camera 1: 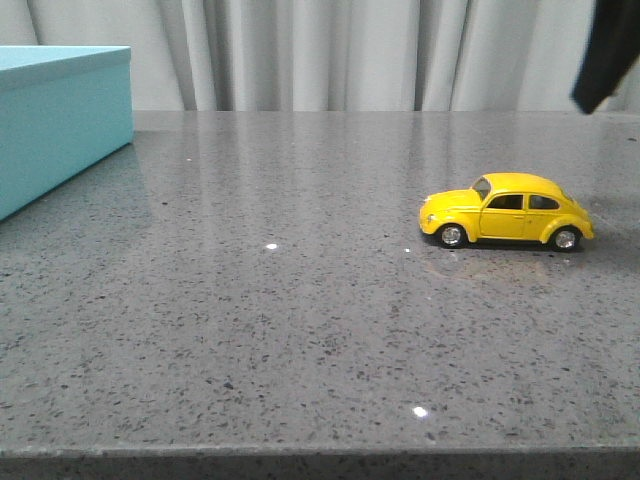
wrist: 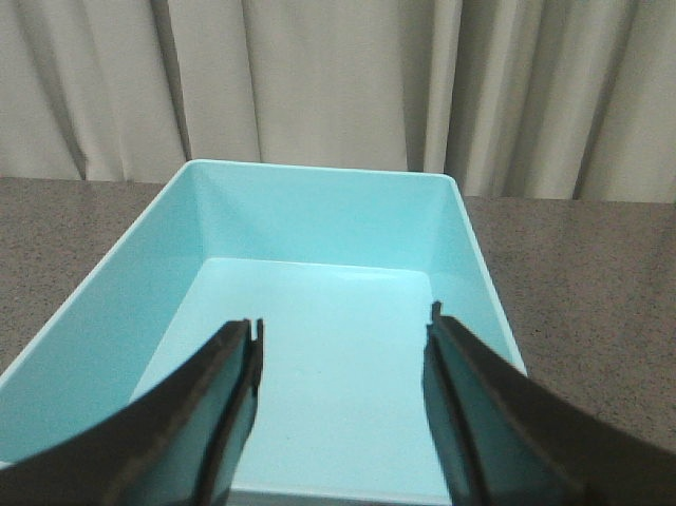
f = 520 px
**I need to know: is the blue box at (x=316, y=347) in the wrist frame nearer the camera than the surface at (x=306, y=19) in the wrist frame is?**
Yes.

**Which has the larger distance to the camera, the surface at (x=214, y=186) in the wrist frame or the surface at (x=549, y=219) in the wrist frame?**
The surface at (x=549, y=219) in the wrist frame.

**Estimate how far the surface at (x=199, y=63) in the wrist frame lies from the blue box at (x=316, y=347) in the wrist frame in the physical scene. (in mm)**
356 mm.

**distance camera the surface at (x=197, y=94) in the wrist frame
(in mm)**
595 mm.

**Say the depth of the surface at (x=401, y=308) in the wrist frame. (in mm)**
450 mm.

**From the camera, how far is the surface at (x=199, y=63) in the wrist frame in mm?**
577 mm.

